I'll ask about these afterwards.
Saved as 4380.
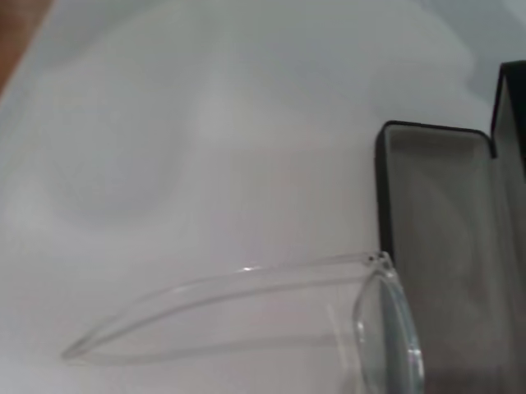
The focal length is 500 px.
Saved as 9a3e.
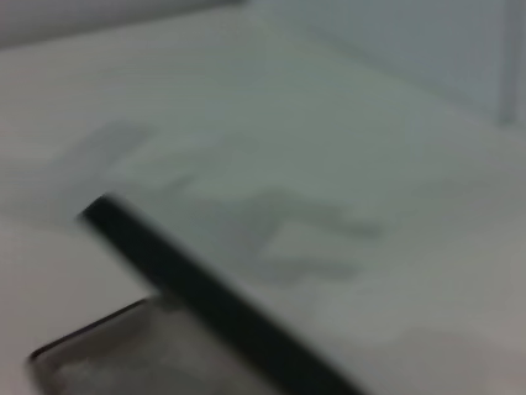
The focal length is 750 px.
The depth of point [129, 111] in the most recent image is 0.579m.
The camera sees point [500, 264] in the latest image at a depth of 0.406m.
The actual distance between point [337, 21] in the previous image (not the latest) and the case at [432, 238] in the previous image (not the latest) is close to 0.162m.
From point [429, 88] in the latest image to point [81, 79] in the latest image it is 0.290m.
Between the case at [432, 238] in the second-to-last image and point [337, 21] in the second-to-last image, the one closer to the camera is the case at [432, 238] in the second-to-last image.
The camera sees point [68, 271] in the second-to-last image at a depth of 0.248m.
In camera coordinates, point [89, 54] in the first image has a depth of 0.300m.
